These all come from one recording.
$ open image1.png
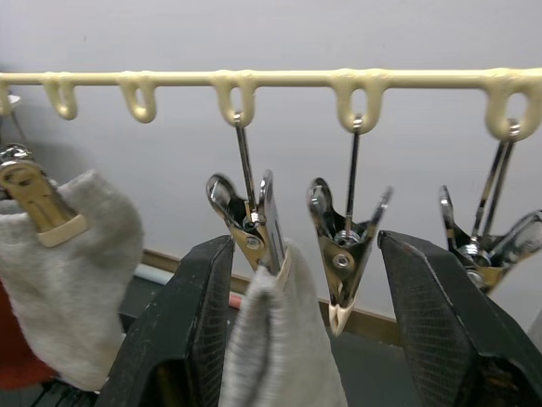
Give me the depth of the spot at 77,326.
19.7 cm
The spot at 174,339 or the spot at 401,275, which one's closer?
The spot at 174,339
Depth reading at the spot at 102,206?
18.9 cm
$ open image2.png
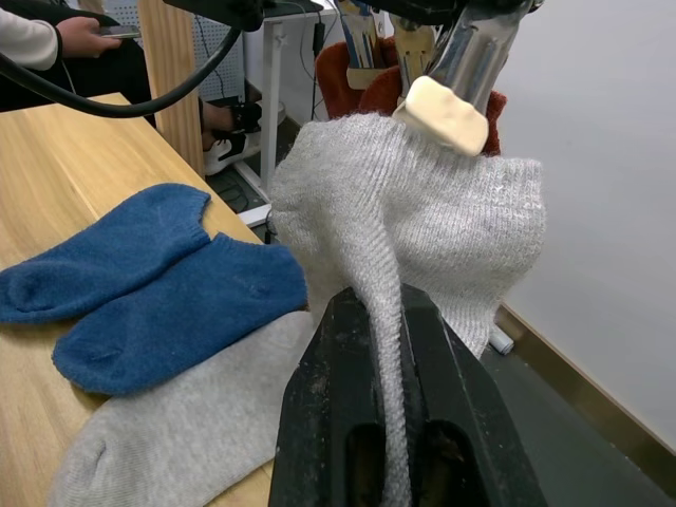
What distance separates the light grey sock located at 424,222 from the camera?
9.4 cm
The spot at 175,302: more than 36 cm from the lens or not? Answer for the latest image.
No
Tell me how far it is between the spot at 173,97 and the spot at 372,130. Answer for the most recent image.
13.8 cm
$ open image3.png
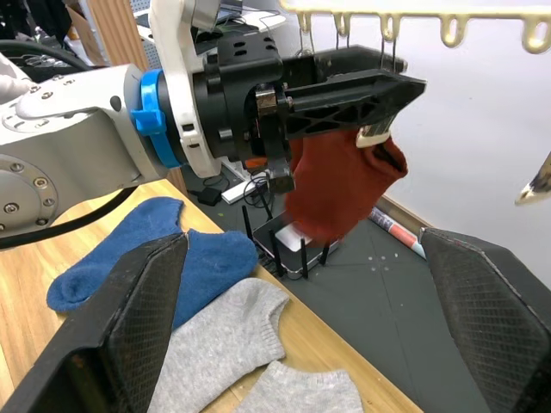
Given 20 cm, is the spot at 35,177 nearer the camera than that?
Yes
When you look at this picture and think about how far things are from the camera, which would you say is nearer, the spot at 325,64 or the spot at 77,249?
The spot at 325,64
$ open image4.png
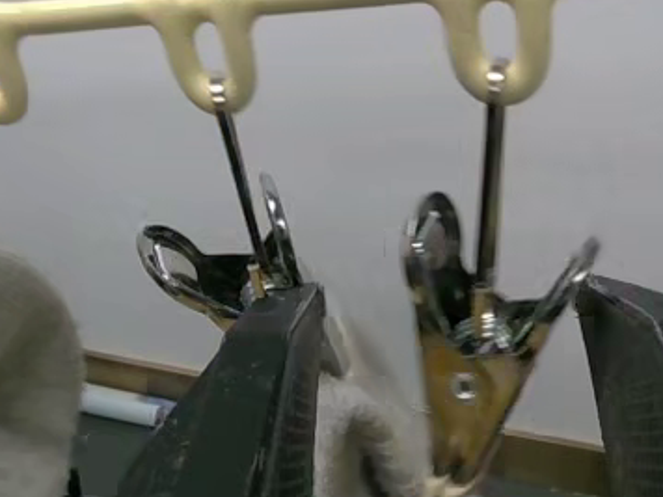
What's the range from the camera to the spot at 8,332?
16.2 cm
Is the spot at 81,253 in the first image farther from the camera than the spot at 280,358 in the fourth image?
Yes
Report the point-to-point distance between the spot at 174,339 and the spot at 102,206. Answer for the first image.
14.7 cm
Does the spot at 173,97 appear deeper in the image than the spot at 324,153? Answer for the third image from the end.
Yes
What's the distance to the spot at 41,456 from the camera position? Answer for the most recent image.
17.0 cm
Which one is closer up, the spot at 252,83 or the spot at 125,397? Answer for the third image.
The spot at 125,397
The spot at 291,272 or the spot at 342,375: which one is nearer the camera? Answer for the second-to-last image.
The spot at 342,375
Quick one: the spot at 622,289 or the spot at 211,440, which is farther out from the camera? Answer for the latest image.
The spot at 622,289
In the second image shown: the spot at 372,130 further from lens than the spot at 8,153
No
